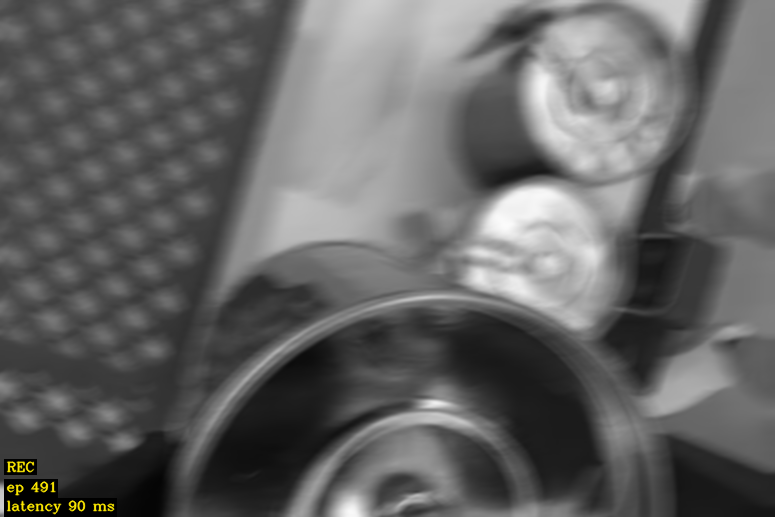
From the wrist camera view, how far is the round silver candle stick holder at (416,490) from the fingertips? 1.1 cm
